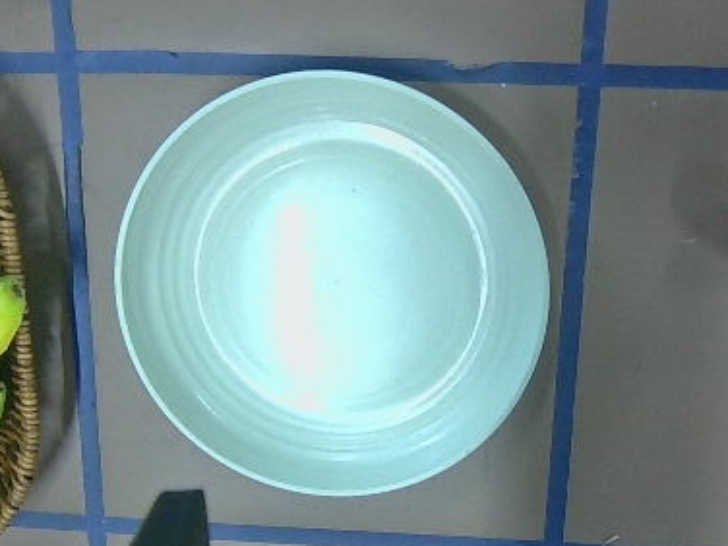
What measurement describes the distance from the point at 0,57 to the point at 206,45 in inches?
3.80

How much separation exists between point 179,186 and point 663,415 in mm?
253

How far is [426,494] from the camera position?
456 mm

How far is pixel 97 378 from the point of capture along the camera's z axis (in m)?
0.461

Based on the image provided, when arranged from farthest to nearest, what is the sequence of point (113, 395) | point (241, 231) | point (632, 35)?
point (113, 395)
point (241, 231)
point (632, 35)

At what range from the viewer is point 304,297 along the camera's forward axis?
430 millimetres

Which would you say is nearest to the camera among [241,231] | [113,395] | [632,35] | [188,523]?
[188,523]

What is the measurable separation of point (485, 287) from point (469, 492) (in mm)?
110

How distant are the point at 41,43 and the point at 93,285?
0.377 feet

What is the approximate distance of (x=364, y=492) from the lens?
0.428 meters

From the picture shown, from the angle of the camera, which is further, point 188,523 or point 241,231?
point 241,231

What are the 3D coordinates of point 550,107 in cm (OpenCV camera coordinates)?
(8.4, -7.4, 40.4)

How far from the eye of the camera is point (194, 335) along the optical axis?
0.435 meters

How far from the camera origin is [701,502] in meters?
0.441

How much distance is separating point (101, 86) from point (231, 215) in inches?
3.32

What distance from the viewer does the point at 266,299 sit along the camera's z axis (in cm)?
43.2

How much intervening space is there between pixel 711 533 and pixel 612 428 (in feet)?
0.250

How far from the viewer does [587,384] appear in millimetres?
433

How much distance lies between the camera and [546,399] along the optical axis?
437mm

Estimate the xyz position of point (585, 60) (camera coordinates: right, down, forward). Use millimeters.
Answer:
(98, -94, 398)

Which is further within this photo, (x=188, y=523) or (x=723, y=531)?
(x=723, y=531)

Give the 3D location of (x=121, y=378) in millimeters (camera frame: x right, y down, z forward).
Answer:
(-121, 53, 460)
